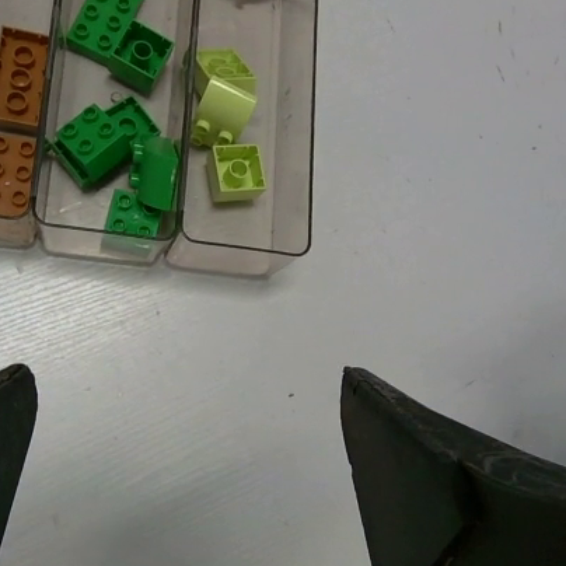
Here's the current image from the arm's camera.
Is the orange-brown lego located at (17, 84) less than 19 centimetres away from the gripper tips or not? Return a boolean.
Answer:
false
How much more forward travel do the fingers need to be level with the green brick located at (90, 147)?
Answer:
about 19.8 centimetres
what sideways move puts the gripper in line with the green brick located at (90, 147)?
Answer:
left: 6.3 centimetres
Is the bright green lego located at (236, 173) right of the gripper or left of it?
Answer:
right
